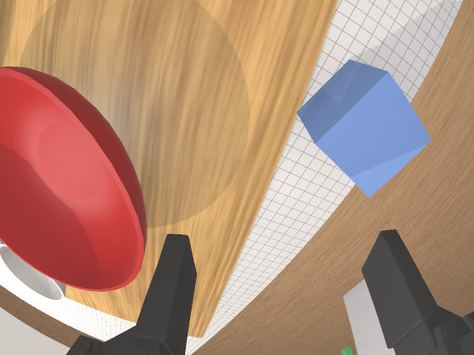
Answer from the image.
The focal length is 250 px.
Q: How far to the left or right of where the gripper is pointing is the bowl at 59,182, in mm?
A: left: 159 millimeters
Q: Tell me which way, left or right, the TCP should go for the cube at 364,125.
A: right
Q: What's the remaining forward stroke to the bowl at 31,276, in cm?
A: 4.5 centimeters
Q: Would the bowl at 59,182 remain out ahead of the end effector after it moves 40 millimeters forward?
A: yes
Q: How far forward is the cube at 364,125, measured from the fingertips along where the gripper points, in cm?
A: 2.7 centimeters
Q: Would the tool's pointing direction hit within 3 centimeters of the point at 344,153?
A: no
